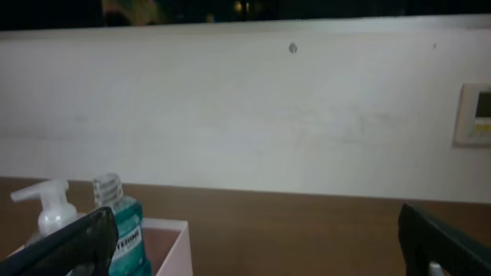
Input: How far past the fingertips, in the pointing direction, is the mouthwash bottle (meters)? Return JSON.
Output: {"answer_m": 0.185}
Input: vertical distance from gripper axis to the mouthwash bottle (gripper frame) (meters)? Return JSON. Count up as positive.
Output: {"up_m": -0.254}
Input: For the next grasp on the mouthwash bottle, shift left or shift right? Return JSON.
Output: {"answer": "left"}
